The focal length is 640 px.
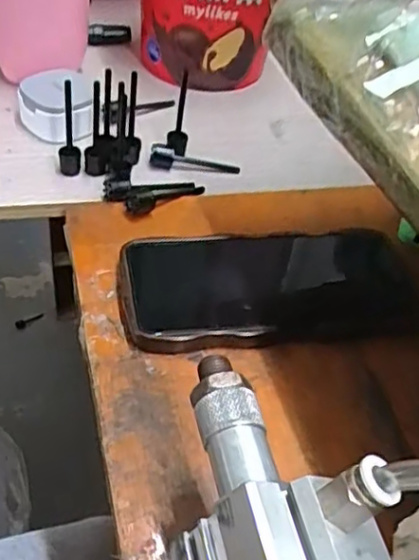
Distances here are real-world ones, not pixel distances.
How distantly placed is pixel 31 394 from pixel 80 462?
153 millimetres

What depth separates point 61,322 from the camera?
1261mm

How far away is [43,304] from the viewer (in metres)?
1.284

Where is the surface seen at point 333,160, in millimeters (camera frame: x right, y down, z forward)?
(90, -86, 492)

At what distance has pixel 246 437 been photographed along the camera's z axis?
22.3 cm

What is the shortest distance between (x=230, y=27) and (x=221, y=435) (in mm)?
378

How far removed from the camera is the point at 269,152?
50.0 cm

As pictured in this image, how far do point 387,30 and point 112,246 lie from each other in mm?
187

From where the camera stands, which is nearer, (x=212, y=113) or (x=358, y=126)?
(x=358, y=126)

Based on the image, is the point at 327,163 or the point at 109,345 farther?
the point at 327,163

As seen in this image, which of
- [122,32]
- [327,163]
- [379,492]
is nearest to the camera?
[379,492]

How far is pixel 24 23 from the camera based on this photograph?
506 millimetres

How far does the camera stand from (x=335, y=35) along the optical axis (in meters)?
0.308

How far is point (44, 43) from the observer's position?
529 millimetres

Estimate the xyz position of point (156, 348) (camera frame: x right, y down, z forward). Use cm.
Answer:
(-2.8, 3.6, 33.3)

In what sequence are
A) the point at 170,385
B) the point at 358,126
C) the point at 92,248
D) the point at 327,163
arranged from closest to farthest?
the point at 358,126 < the point at 170,385 < the point at 92,248 < the point at 327,163

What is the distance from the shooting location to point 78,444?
1112 millimetres

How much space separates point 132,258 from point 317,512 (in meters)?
0.221

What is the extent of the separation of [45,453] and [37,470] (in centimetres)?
3.3

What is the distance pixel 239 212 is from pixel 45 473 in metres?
0.827

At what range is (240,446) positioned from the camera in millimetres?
219

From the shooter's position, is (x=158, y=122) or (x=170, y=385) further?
(x=158, y=122)

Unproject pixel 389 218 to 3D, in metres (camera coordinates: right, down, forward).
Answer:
(0.115, -0.038, 0.431)
